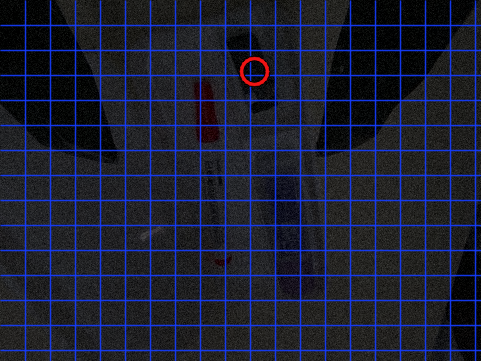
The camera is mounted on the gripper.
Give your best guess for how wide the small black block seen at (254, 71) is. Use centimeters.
1.5 centimeters
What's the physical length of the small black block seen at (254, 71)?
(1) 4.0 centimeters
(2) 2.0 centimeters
(1)
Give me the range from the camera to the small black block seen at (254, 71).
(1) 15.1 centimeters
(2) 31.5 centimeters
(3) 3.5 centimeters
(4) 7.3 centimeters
(1)
